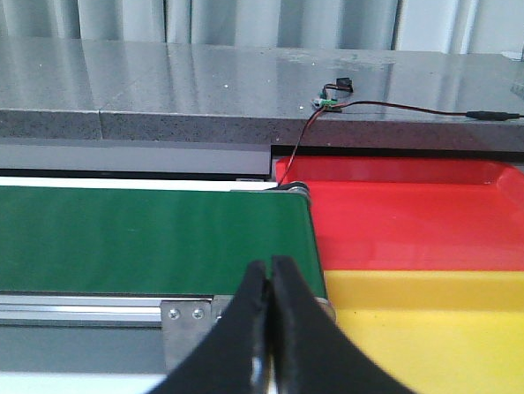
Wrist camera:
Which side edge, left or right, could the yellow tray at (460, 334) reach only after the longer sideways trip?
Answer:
Left.
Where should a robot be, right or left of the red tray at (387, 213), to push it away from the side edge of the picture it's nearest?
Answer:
Right.
